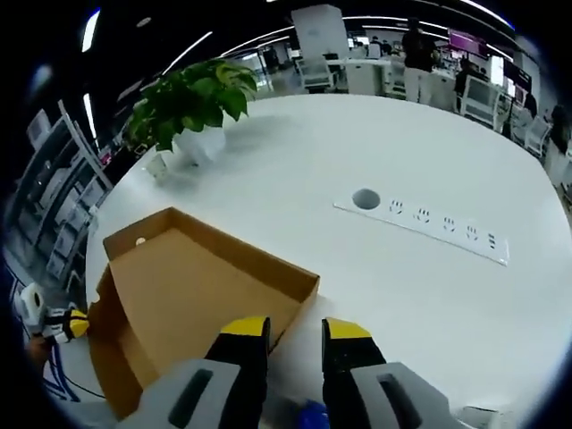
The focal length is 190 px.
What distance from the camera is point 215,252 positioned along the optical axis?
248 mm

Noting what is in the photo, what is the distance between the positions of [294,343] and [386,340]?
0.310 feet

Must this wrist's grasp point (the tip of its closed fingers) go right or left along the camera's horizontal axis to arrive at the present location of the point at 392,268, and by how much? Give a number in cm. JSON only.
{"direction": "right", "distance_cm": 10.1}

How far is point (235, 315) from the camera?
0.549 feet

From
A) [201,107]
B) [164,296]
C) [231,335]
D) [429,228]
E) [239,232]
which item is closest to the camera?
[231,335]

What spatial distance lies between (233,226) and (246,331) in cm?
22.8

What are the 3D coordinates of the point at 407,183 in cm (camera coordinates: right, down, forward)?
(18.2, -7.4, 26.2)

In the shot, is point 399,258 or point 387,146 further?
point 387,146

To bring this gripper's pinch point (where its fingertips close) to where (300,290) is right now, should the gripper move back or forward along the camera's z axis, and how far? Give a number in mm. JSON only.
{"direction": "forward", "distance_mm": 56}

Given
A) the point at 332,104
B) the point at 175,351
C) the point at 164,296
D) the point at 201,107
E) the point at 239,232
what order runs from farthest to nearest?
the point at 332,104 > the point at 201,107 > the point at 239,232 > the point at 164,296 > the point at 175,351

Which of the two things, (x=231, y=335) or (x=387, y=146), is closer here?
(x=231, y=335)

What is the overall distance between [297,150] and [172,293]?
0.355m

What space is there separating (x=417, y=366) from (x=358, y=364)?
140 mm

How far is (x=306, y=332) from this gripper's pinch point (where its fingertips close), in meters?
0.071

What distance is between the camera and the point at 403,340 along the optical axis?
0.143 m

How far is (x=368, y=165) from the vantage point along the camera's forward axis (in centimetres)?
30.6

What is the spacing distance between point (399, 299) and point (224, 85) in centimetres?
51.3

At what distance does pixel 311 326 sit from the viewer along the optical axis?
178 millimetres

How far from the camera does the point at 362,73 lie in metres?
1.799

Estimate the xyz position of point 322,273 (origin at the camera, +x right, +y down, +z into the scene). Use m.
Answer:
(0.032, 0.050, 0.213)

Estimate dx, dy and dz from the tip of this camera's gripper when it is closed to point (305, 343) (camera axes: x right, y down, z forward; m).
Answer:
(0.000, 0.061, 0.041)

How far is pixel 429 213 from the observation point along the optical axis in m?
0.221

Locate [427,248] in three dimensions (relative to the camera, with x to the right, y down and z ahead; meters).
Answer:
(0.166, 0.024, 0.193)

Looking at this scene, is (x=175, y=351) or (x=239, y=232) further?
(x=239, y=232)

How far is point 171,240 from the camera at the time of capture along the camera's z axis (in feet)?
0.885

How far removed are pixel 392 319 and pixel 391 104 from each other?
0.667m

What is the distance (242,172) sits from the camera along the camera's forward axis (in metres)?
0.384
